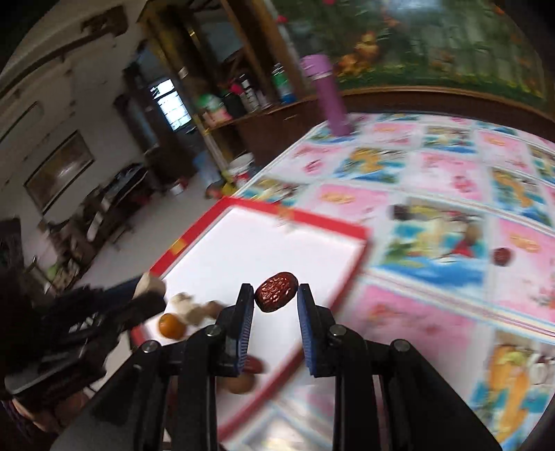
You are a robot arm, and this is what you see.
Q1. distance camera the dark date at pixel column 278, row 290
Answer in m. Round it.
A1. 0.12

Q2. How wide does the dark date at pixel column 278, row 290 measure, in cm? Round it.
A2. 2

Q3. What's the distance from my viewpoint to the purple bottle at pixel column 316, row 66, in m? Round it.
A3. 0.37

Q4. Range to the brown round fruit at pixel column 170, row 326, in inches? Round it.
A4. 8

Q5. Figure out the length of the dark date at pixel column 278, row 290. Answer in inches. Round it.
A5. 1

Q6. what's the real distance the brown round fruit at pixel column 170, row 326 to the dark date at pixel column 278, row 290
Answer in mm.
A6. 168

